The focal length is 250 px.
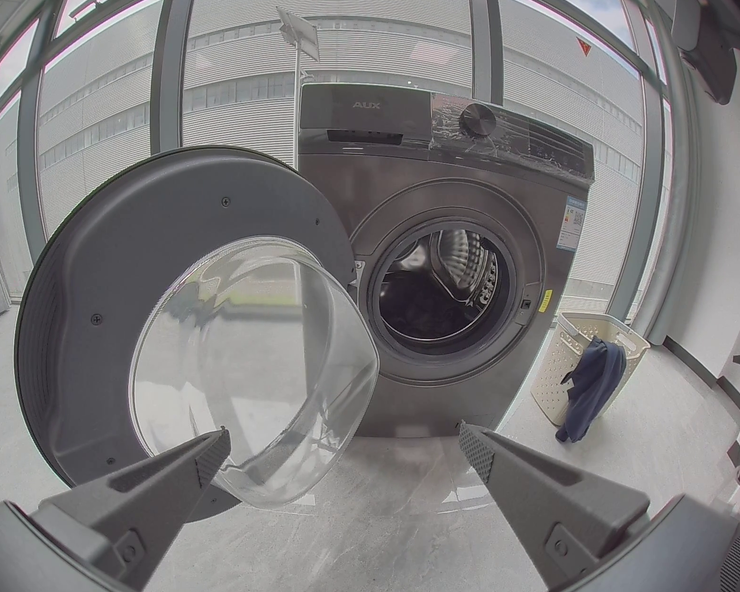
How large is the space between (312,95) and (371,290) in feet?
1.196

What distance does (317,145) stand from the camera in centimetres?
36.7

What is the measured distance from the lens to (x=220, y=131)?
94.5 cm

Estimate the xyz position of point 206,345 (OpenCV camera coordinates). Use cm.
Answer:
(-14.7, 4.4, 19.1)

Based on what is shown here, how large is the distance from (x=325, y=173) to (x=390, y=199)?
0.119m

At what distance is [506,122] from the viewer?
1.195 ft

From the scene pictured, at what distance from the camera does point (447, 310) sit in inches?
27.32

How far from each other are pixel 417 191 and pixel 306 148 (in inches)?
7.92

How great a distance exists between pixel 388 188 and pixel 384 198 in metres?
0.018

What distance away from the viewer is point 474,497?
1.712ft

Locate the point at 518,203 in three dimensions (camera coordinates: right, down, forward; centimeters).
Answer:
(28.7, -17.6, 42.6)

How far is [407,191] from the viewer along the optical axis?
0.412 metres

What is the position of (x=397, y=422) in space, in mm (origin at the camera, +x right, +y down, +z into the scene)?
(83, 355, 649)

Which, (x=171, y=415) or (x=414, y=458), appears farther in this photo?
(x=414, y=458)

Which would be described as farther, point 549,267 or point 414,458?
point 414,458

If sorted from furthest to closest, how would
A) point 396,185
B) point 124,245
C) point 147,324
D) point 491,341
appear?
point 491,341, point 396,185, point 147,324, point 124,245

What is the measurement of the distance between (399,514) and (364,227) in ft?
2.182

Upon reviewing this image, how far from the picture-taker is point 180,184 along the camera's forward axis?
135 mm

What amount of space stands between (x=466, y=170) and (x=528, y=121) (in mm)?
170

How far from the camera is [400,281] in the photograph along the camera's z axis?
68.3 cm

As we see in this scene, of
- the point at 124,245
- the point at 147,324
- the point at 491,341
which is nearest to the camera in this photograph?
the point at 124,245

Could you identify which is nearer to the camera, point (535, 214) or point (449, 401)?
point (535, 214)

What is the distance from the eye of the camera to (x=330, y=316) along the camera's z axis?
0.314 meters
